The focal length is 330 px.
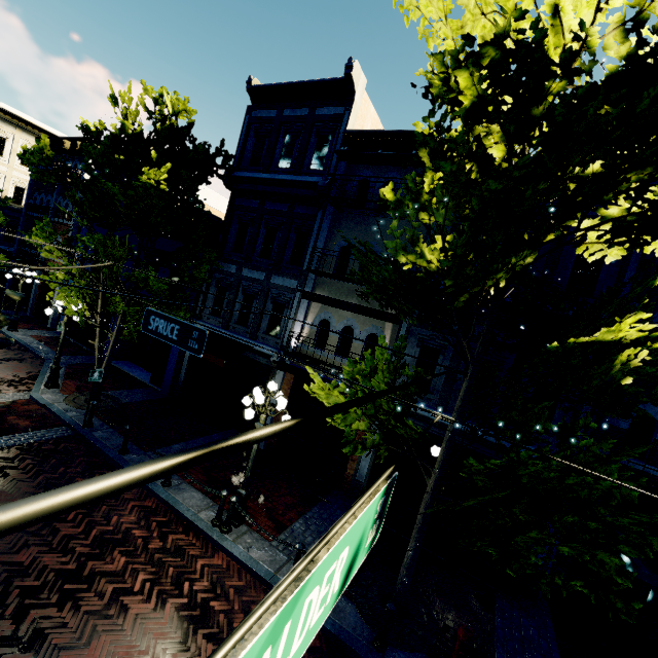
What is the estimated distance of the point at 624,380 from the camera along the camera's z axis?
3.49m

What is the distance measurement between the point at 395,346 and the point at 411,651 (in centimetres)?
595

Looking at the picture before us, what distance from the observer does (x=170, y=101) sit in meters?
9.95

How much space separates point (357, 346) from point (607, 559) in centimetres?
844

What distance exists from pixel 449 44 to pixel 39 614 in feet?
33.9

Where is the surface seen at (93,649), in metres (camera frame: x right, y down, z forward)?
(-3.58, 4.86, 4.99)

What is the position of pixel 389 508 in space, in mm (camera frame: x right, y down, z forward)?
(1824, 5440, 9977)

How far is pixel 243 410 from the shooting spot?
1349cm

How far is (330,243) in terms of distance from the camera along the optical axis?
12406 mm

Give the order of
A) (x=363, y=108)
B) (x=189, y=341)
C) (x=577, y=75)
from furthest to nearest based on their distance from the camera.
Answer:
(x=363, y=108) → (x=189, y=341) → (x=577, y=75)

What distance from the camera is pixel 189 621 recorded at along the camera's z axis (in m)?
5.78

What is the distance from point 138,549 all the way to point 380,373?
6.42 metres

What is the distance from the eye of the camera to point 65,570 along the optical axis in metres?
6.07

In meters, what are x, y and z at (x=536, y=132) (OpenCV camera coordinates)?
(2.63, -2.50, 4.17)

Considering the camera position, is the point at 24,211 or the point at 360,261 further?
the point at 24,211

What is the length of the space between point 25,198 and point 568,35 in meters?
32.2

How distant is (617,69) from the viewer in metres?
3.05

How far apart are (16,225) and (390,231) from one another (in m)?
33.3

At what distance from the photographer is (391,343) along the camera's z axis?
1108 centimetres

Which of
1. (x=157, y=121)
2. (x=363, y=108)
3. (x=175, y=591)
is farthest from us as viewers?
(x=363, y=108)

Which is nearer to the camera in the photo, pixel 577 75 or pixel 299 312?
pixel 577 75

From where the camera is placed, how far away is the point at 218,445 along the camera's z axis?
21.2 inches
